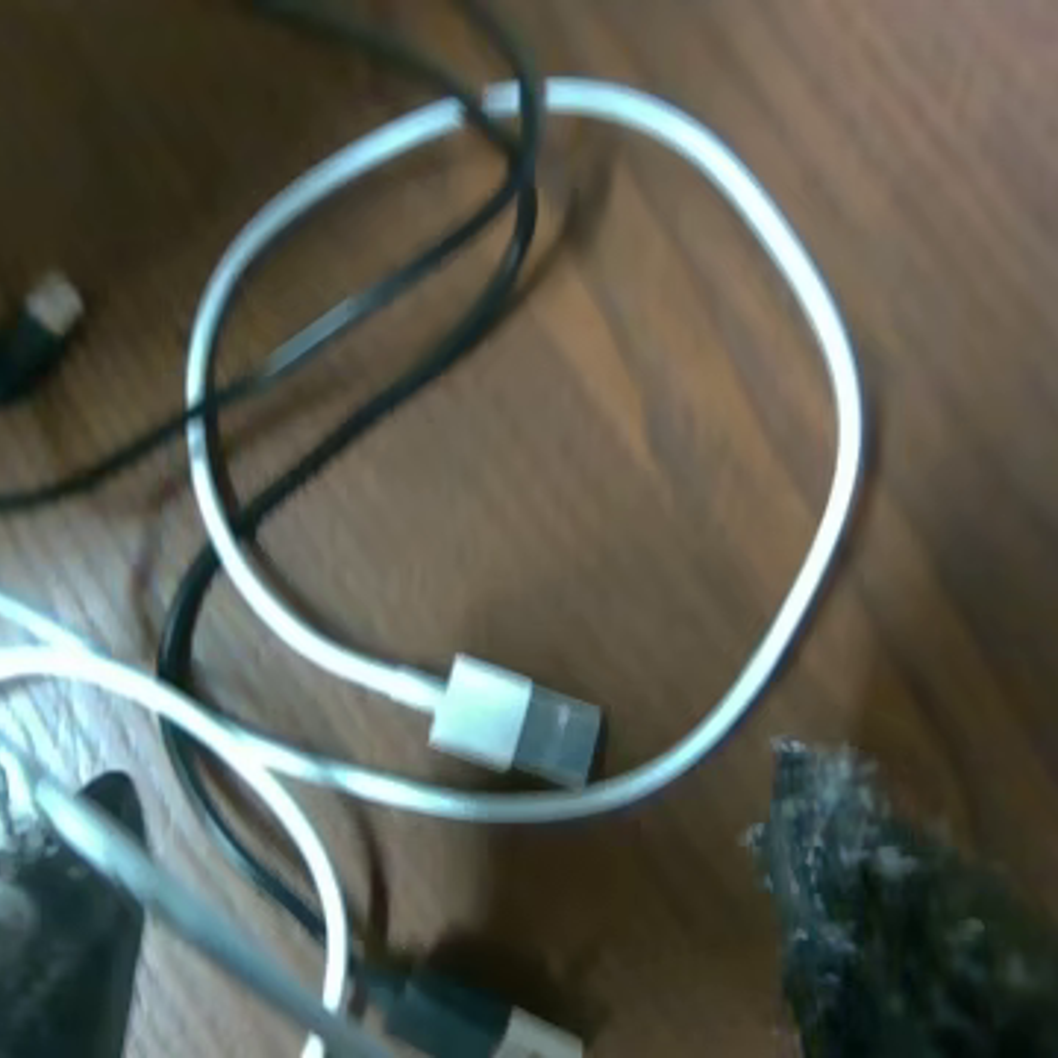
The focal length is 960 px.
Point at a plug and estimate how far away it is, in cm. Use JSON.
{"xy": [509, 724], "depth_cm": 15.8}
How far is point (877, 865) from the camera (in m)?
0.08
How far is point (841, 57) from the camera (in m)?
0.19
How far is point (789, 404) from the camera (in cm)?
17.5
